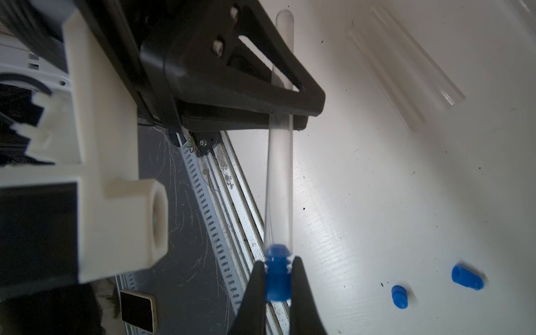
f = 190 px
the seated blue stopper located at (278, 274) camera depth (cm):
8.4
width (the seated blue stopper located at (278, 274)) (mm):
11
